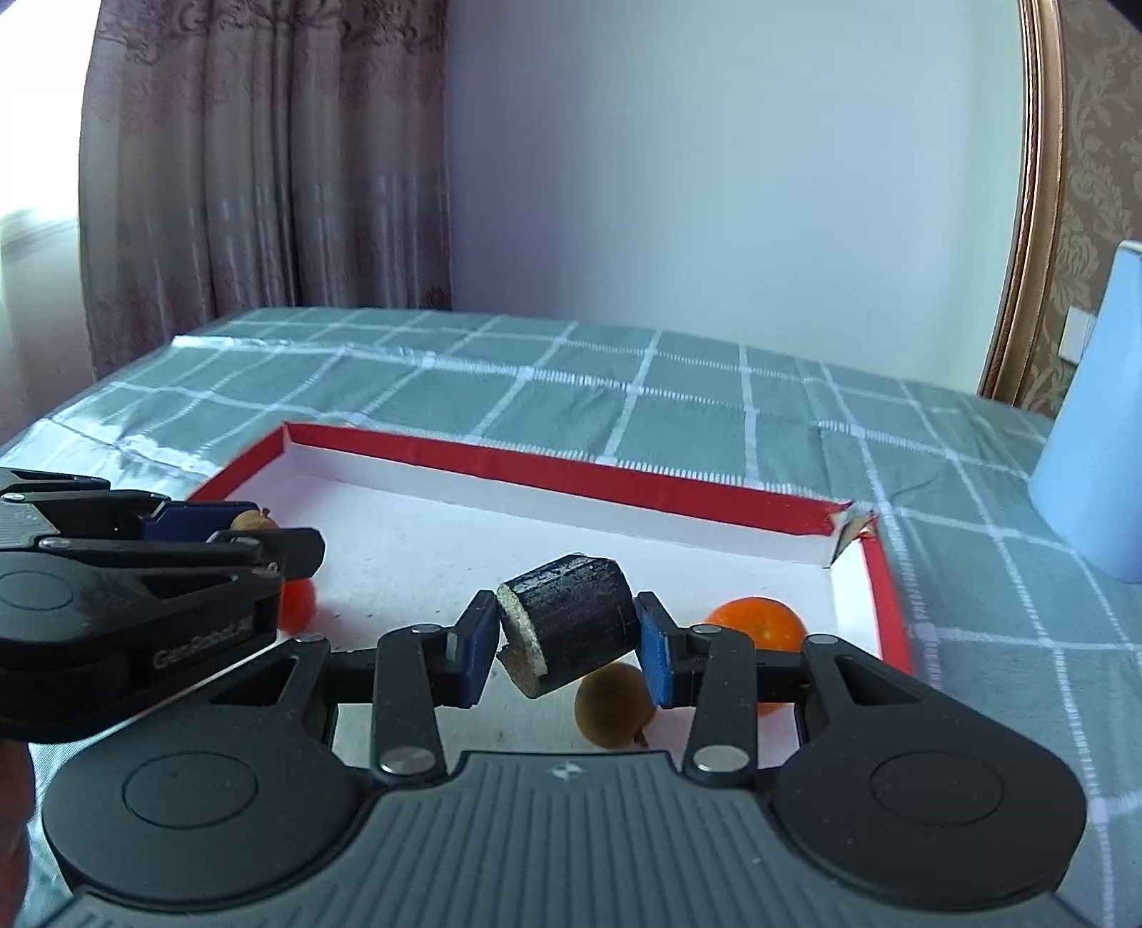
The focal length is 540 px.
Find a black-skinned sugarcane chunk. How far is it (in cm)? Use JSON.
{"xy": [569, 613], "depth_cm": 12.5}
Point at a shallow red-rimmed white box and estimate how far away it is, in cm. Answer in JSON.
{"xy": [422, 523], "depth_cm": 26.7}
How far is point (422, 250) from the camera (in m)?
1.235
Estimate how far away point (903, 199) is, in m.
0.720
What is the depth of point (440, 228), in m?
1.223
